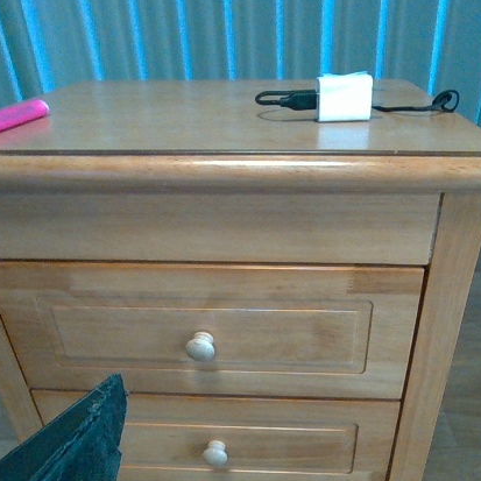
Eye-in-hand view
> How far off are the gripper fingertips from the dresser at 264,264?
Approximately 283 mm
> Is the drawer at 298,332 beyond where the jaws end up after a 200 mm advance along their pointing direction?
Yes
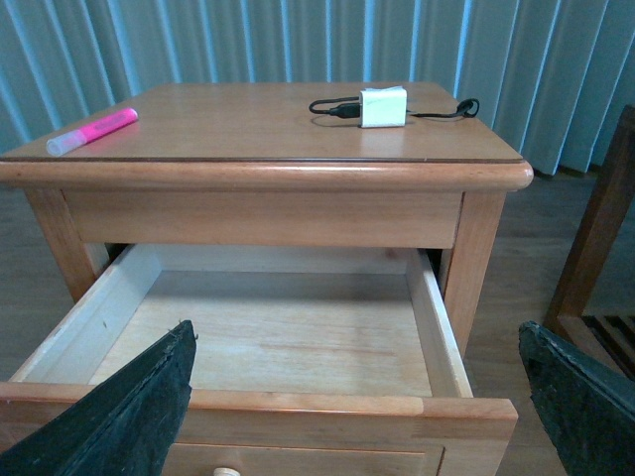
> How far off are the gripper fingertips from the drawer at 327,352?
Approximately 324 mm
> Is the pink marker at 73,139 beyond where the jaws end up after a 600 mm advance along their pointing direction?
No
